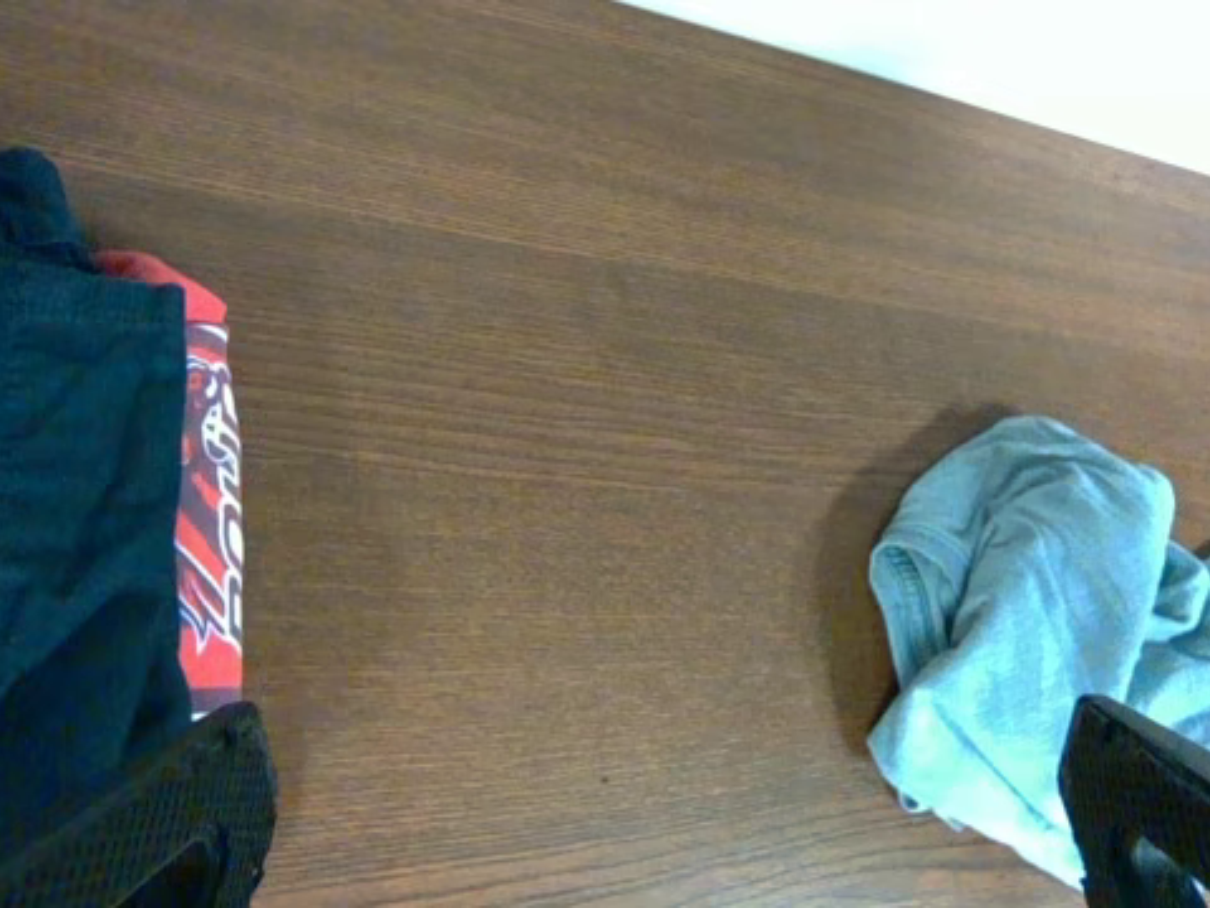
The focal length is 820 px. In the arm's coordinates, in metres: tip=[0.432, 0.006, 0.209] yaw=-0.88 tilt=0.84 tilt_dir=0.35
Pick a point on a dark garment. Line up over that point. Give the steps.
Dark garment: at (23, 351)
Where the gripper would land: (450, 729)
Offset right in the picture ~ -0.128 m
Offset up in the picture ~ 0.094 m
Picture right, in the arm's axes = (cos(yaw), sin(yaw)) = (cos(-0.88), sin(-0.88)) = (0.637, -0.771)
Picture up, in the arm's axes = (-sin(yaw), cos(yaw)) = (0.771, 0.637)
Move = offset right * picture right + offset up * picture up = -0.128 * (0.637, -0.771) + 0.094 * (0.771, 0.637) = (-0.009, 0.159) m
Target = tip + move = (0.432, 0.006) + (-0.009, 0.159) = (0.423, 0.165) m
Length of the move = sqrt((-0.009)**2 + 0.159**2) = 0.159 m
Lined up before moving (within 0.02 m)? 0.159 >= 0.02, so no
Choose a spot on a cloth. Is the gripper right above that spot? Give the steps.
Cloth: at (207, 533)
Where the gripper would land: (450, 729)
Offset right in the picture ~ -0.082 m
Offset up in the picture ~ 0.056 m
Picture right, in the arm's axes = (cos(yaw), sin(yaw)) = (cos(-0.88), sin(-0.88)) = (0.637, -0.771)
Picture up, in the arm's axes = (-sin(yaw), cos(yaw)) = (0.771, 0.637)
Move = offset right * picture right + offset up * picture up = -0.082 * (0.637, -0.771) + 0.056 * (0.771, 0.637) = (-0.009, 0.099) m
Target = tip + move = (0.432, 0.006) + (-0.009, 0.099) = (0.423, 0.105) m
Length of the move = sqrt((-0.009)**2 + 0.099**2) = 0.099 m
Lined up (within 0.02 m)? 0.099 >= 0.02, so no
